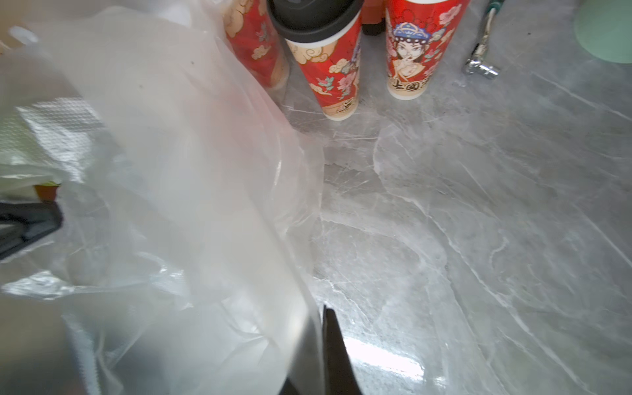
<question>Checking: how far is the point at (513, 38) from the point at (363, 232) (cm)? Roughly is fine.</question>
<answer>Going straight from the point at (513, 38) to the point at (363, 232) covers 33 centimetres.</answer>
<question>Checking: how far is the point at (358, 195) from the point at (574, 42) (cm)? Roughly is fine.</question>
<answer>Going straight from the point at (358, 195) to the point at (574, 42) covers 33 centimetres.</answer>
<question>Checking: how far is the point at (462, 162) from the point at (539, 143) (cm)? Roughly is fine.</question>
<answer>Going straight from the point at (462, 162) to the point at (539, 143) covers 9 centimetres.</answer>
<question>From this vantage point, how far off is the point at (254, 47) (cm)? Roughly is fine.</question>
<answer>The picture puts the point at (254, 47) at a depth of 29 centimetres.</answer>
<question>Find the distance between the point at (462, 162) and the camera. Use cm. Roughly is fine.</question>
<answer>The depth of the point at (462, 162) is 30 centimetres.</answer>
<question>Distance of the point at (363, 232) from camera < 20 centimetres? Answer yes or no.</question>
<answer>No.</answer>
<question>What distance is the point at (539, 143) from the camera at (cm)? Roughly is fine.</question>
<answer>The point at (539, 143) has a depth from the camera of 28 centimetres.</answer>
